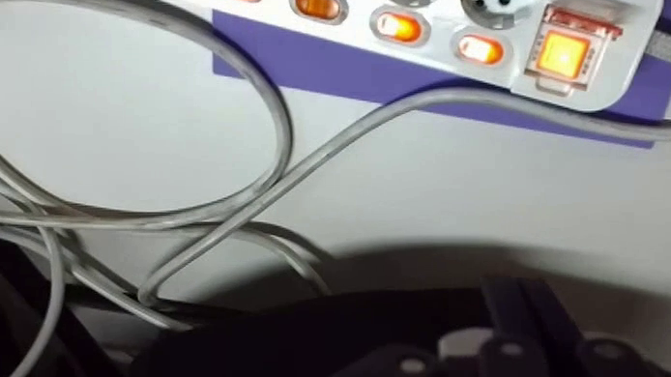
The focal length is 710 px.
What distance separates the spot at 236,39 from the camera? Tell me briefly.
Measured from the camera, the spot at 236,39 is 16.3 inches away.
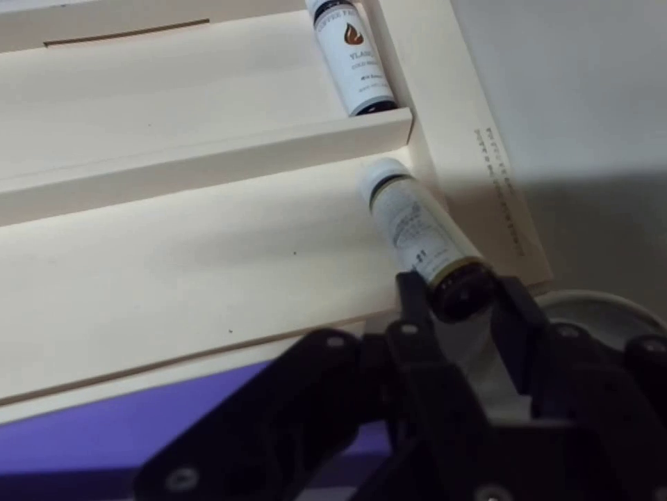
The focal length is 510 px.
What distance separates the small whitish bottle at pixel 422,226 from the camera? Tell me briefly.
Measured from the camera, the small whitish bottle at pixel 422,226 is 7.1 inches away.
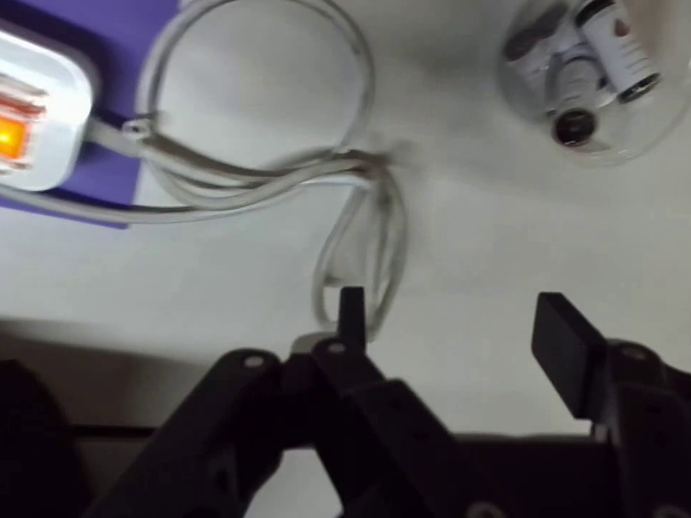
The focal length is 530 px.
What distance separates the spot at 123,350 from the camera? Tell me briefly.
Measured from the camera, the spot at 123,350 is 15.2 inches away.
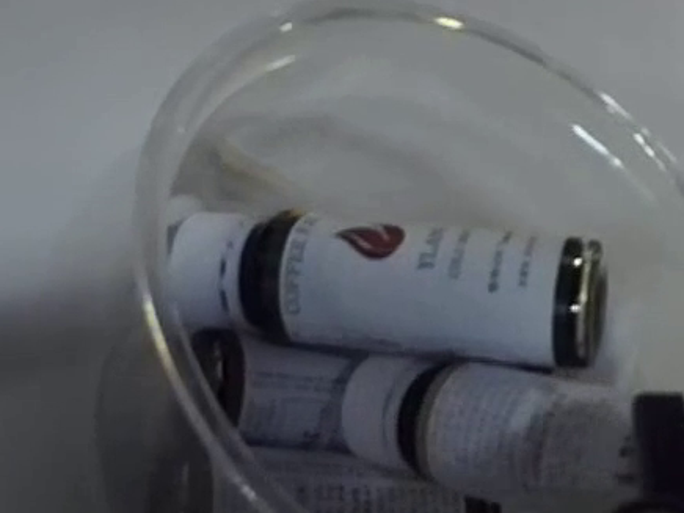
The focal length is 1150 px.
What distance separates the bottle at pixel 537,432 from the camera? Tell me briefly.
Measured from the camera, the bottle at pixel 537,432 is 7.7 inches away.
